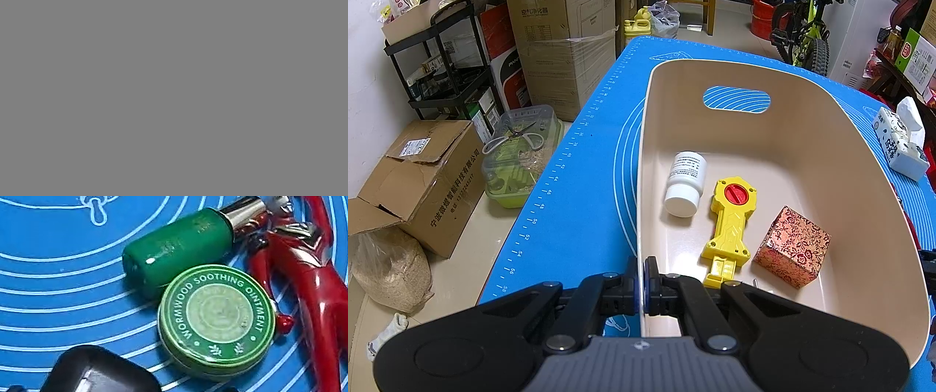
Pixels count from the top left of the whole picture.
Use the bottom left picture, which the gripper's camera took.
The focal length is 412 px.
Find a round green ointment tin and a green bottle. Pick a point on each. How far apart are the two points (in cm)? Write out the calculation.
Round green ointment tin: pixel (216, 322), depth ≈ 16.5 cm
Green bottle: pixel (183, 247), depth ≈ 18.1 cm
Gap across the image ≈ 3.5 cm
Depth gap = 18.1 - 16.5 = 1.6 cm
Straight-line distance = sqrt(gap across the image^2 + depth gap^2) = sqrt(3.5^2 + 1.6^2) = 3.8 cm
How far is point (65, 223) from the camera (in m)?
0.22
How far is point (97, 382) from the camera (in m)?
0.15
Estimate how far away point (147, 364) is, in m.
0.18
